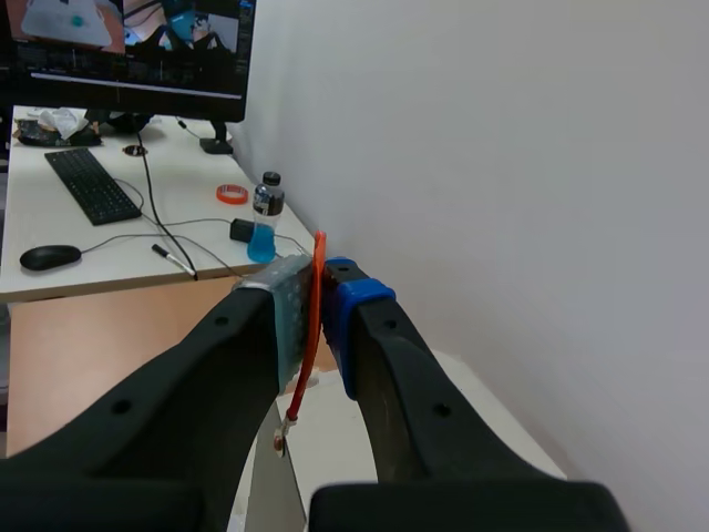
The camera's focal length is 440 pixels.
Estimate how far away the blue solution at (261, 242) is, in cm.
106.5
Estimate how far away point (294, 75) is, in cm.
118.9
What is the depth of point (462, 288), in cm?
79.5
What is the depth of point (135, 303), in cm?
85.6
